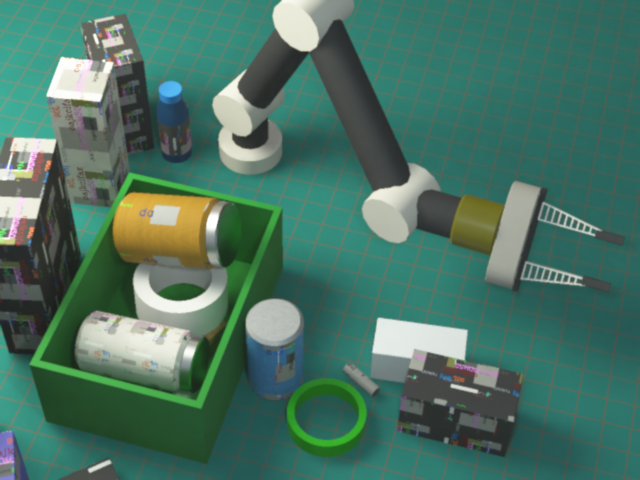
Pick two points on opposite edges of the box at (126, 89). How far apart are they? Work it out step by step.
Actual size: about 19.3 cm
Edges: (99, 19), (149, 149)
Size in pixels = sqrt((149 - 99)^2 + (149 - 19)^2) = 139 px
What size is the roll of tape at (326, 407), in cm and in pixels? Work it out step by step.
Actual size: about 9.6 cm
Edges: (326, 378), (326, 456)
Size in pixels = 456 - 378 = 78 px
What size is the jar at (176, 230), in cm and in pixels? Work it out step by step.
Actual size: about 15.1 cm
Edges: (113, 225), (240, 236)
Size in pixels = sqrt((240 - 113)^2 + (236 - 225)^2) = 127 px
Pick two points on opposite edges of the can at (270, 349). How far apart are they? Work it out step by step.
Actual size: about 6.3 cm
Edges: (247, 349), (302, 349)
Size in pixels = 302 - 247 = 55 px
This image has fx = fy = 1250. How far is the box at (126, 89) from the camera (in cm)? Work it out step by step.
Depth = focal length * actual size / size in pixels = 1250 * 19.3 / 139 = 173.6 cm
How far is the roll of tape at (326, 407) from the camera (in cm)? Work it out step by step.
Depth = focal length * actual size / size in pixels = 1250 * 9.6 / 78 = 153.8 cm
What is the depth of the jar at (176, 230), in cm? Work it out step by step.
Depth = focal length * actual size / size in pixels = 1250 * 15.1 / 127 = 148.6 cm
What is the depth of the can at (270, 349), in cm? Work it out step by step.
Depth = focal length * actual size / size in pixels = 1250 * 6.3 / 55 = 143.2 cm
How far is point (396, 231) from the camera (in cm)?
147.9
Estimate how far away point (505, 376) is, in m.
1.423
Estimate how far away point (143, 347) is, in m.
1.418
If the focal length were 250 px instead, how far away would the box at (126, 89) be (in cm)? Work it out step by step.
Depth = focal length * actual size / size in pixels = 250 * 19.3 / 139 = 34.7 cm
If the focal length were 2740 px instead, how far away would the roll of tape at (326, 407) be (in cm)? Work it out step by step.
Depth = focal length * actual size / size in pixels = 2740 * 9.6 / 78 = 337.2 cm
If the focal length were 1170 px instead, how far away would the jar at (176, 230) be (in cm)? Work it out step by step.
Depth = focal length * actual size / size in pixels = 1170 * 15.1 / 127 = 139.1 cm
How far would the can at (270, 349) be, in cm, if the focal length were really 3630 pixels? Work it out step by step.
Depth = focal length * actual size / size in pixels = 3630 * 6.3 / 55 = 415.8 cm
